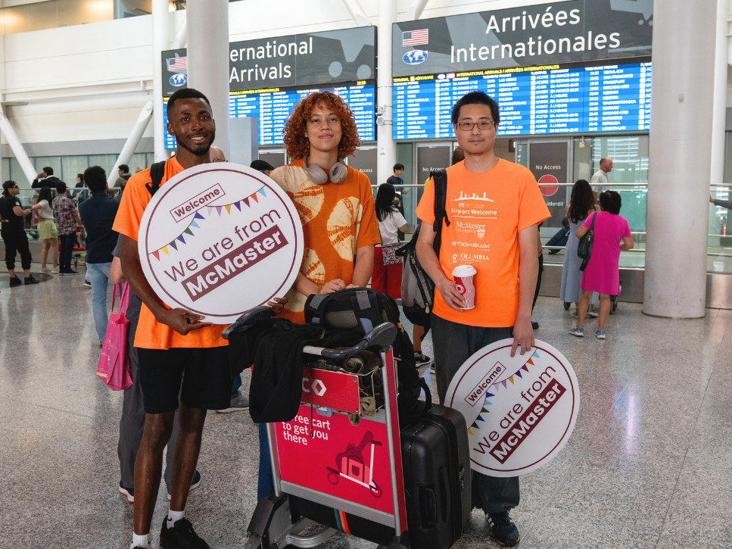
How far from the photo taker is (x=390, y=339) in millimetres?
1784

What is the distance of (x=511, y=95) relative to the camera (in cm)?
1047

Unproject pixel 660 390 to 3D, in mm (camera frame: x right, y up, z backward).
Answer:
(1916, -753, -4257)

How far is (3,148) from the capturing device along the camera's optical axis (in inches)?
688

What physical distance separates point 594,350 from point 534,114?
5.94 metres

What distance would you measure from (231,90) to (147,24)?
4.10 m

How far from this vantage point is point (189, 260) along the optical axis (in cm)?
203

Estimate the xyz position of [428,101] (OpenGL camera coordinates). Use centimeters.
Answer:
(105, 292, -1103)

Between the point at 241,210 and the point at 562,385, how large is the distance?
1.33 metres

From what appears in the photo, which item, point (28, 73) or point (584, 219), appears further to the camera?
point (28, 73)

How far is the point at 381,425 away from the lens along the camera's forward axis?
1892 mm

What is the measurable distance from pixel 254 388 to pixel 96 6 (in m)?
17.6

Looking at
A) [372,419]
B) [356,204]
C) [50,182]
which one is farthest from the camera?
[50,182]

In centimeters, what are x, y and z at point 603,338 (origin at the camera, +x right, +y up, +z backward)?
(213, -58, -587)

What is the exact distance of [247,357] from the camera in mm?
1877

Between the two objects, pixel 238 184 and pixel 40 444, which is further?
pixel 40 444

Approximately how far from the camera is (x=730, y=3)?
399 inches

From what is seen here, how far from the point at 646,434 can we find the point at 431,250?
1847mm

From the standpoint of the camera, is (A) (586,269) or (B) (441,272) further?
(A) (586,269)

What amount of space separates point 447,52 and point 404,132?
1482 millimetres

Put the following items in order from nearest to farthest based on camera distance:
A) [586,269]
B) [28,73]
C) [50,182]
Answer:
[586,269] < [50,182] < [28,73]

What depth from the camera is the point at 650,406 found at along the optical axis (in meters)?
3.94

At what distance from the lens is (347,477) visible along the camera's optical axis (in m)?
2.00
